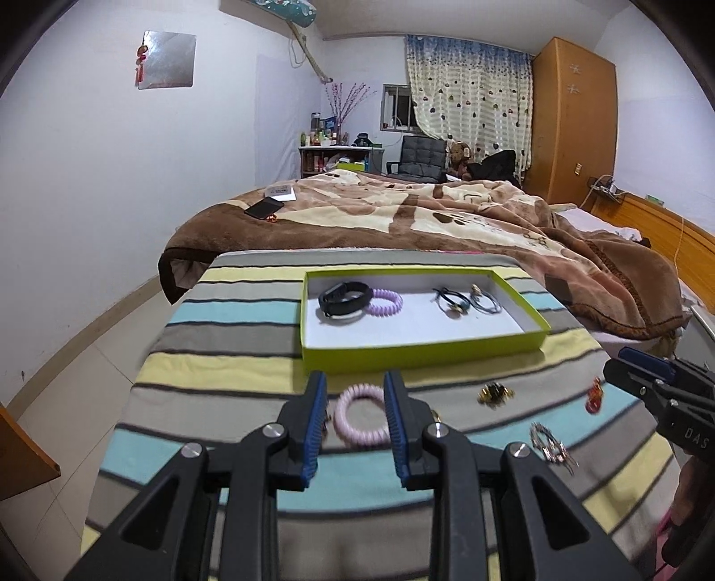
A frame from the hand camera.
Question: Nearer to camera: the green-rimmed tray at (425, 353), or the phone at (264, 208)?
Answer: the green-rimmed tray

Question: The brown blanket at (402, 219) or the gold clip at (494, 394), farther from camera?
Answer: the brown blanket

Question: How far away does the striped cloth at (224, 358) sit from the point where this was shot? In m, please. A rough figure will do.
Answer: 0.25 meters

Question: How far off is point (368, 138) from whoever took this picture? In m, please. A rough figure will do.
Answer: 2.30 meters

